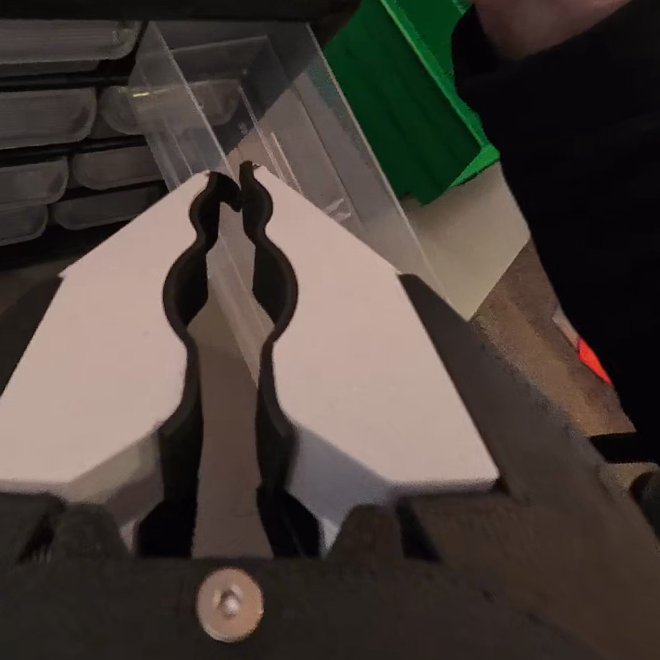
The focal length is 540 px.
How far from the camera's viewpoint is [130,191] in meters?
0.254

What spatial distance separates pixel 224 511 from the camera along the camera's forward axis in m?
0.319

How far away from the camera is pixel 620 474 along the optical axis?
1.289 m

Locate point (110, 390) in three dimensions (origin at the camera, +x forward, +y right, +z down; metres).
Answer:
(0.072, -0.031, 0.008)

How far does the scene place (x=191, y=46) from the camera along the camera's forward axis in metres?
0.149

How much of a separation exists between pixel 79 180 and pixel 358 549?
0.201m

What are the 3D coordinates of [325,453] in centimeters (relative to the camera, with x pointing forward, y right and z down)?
(7.1, -0.2, 1.4)

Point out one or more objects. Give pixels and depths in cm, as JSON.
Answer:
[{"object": "green bin", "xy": [405, 85], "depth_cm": 39.1}]

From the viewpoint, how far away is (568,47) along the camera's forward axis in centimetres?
16.9

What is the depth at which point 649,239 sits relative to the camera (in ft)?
0.721

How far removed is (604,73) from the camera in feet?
0.571

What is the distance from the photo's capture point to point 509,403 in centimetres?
8.1

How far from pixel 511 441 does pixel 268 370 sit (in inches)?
1.25
